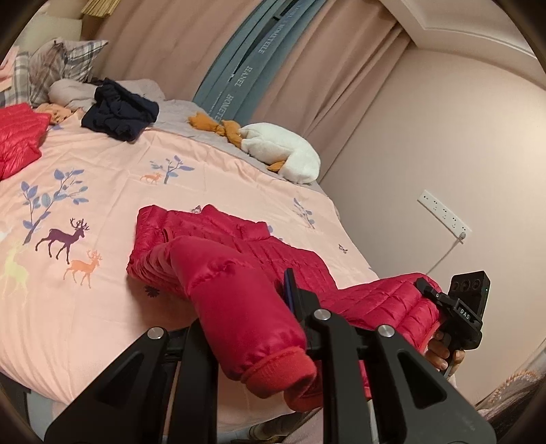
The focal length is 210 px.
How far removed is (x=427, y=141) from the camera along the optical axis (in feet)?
3.455

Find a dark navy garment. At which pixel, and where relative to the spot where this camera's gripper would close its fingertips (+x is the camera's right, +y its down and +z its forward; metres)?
(119, 113), offset (-0.523, -0.412, 0.385)

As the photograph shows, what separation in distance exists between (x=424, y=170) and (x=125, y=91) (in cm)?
164.2

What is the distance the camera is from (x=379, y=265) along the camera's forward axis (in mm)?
1228

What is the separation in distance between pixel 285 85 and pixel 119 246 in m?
1.522

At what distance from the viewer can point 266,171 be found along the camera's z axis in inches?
38.54

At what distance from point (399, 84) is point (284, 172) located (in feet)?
4.688

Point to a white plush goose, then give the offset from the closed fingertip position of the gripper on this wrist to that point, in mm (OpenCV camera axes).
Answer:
[280, 154], offset (49, -374, 886)

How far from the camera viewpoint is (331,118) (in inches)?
61.13

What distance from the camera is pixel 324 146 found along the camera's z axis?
1708mm

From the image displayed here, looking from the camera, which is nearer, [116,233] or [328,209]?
[116,233]

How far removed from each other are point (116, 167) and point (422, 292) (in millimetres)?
747

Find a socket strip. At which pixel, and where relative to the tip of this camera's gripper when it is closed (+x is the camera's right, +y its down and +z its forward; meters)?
(444, 215), offset (1.008, -0.070, 0.778)

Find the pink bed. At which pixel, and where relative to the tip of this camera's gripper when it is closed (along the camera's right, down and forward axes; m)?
(102, 191), offset (-0.384, -0.103, 0.233)

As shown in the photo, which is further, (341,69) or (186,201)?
(341,69)

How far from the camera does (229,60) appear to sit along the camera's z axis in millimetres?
1104

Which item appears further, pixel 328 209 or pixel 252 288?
pixel 328 209

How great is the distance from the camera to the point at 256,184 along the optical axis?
2.930 ft

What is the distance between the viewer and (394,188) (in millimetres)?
1255

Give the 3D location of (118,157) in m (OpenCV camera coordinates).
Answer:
(-0.464, -0.197, 0.497)

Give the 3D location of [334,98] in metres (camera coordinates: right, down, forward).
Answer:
(0.518, -1.001, 1.439)
